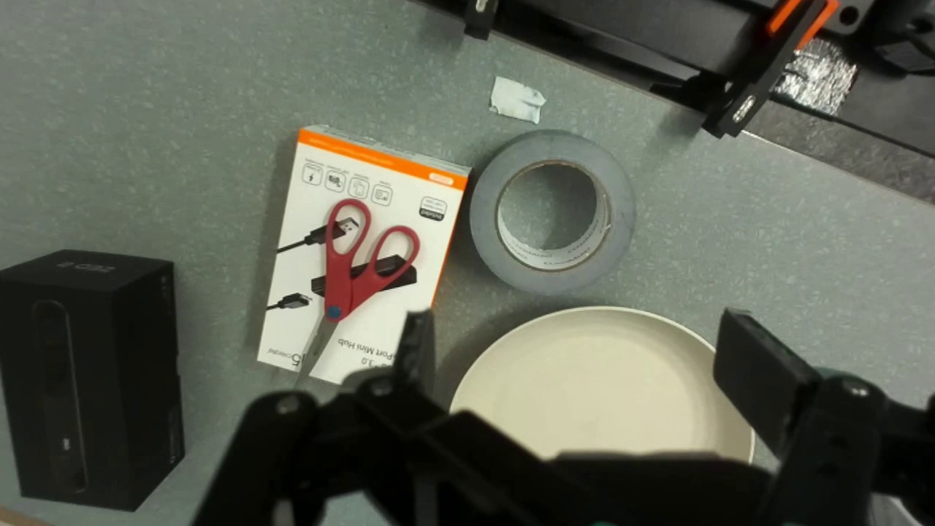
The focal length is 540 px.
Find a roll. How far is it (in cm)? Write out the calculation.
Location: (546, 271)
Opposite edges: (472, 193), (632, 232)
Span in the image = √((632 − 472)² + (232 − 193)²) = 165 px
Real span ≈ 11.7 cm
Depth = focal length × real span / span in the image = 540 × 11.7 / 165 = 38.3 cm
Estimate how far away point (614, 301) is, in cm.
45.0
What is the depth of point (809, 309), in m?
0.435
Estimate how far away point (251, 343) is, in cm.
49.6
